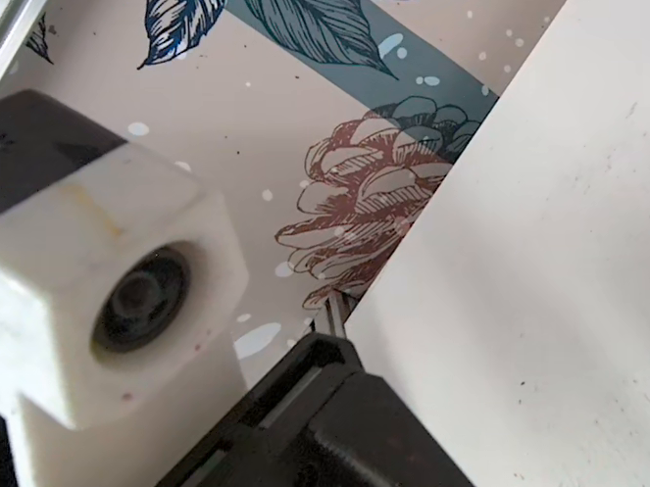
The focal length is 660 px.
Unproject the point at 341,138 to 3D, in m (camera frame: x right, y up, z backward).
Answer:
(0.022, 0.101, -0.692)

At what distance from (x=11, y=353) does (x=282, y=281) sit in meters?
0.642

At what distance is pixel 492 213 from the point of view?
1.773 ft

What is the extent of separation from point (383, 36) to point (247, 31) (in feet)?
0.408

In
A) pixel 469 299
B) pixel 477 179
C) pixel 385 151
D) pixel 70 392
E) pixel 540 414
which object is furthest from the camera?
pixel 385 151

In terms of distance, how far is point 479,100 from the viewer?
0.683 m

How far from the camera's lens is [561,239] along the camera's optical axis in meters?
0.446

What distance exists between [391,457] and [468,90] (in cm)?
57.8

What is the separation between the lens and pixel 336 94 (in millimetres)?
672

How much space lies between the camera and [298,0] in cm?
63.1

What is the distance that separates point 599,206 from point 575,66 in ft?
0.498

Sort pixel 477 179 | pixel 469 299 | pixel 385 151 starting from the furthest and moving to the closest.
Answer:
pixel 385 151 > pixel 477 179 > pixel 469 299

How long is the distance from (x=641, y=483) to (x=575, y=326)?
0.108 metres

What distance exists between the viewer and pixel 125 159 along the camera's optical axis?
0.122 meters

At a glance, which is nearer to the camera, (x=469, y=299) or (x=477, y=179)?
(x=469, y=299)

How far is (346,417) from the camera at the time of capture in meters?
0.162

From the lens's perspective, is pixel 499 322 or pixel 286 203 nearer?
pixel 499 322

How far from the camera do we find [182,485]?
0.541 ft

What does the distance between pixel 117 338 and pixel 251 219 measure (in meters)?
0.604

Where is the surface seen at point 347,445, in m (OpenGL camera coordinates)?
(0.007, -0.042, -0.156)

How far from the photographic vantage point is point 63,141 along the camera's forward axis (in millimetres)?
123

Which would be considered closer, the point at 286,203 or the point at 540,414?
the point at 540,414

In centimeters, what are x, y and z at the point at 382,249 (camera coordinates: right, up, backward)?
(6.9, -0.5, -75.2)
